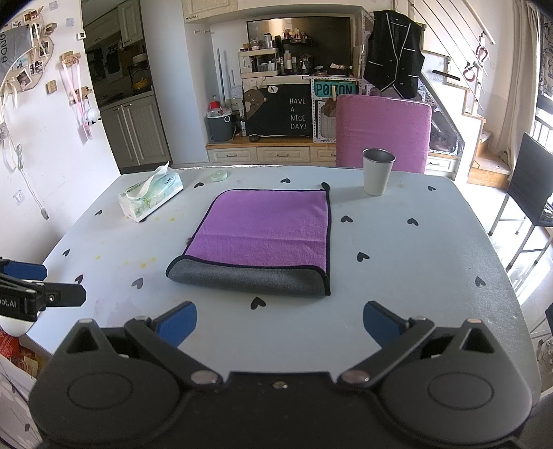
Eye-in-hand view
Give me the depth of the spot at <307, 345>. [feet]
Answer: 1.1 ft
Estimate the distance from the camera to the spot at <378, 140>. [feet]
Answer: 5.7 ft
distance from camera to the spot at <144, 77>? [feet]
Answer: 6.0 ft
